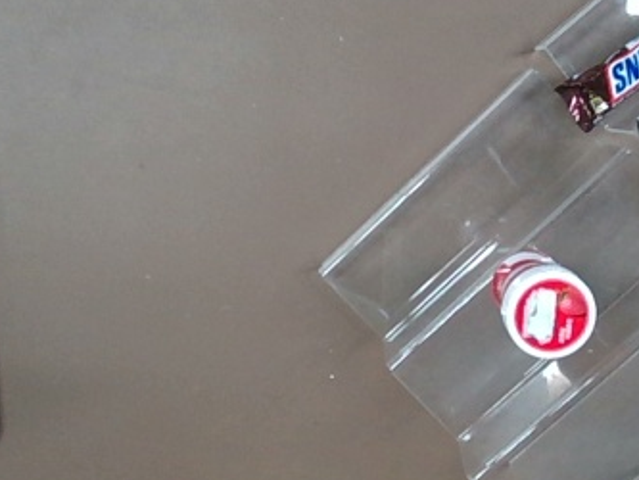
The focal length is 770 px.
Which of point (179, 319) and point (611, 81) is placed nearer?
point (611, 81)

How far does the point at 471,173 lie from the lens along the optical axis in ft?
1.943

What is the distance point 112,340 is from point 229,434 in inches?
4.90

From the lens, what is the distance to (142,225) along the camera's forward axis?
63.0 centimetres

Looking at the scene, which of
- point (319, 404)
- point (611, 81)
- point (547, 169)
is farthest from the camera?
point (319, 404)

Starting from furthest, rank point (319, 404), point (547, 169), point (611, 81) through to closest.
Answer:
point (319, 404) → point (547, 169) → point (611, 81)

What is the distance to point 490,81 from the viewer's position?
0.584 m

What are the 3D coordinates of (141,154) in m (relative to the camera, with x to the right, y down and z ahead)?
(-0.140, -0.068, 0.622)

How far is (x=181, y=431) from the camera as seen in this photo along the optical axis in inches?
25.68

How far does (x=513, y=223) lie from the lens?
0.591m

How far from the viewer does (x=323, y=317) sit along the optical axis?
0.626m

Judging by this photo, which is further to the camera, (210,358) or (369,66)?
(210,358)

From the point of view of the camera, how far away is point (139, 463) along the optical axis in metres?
0.660

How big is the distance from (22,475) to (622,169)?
22.00 inches

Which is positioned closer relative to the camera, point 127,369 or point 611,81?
point 611,81

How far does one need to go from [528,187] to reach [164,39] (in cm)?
30.6

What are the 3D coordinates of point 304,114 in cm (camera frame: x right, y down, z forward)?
(-1.1, -9.9, 60.3)

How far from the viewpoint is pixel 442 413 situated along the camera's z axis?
0.596 m

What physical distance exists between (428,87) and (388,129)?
45 mm

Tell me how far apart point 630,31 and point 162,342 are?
0.445m

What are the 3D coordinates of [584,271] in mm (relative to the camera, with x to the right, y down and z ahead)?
(211, 25, 591)

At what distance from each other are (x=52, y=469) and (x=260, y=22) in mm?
412

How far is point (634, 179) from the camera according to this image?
1.891 feet
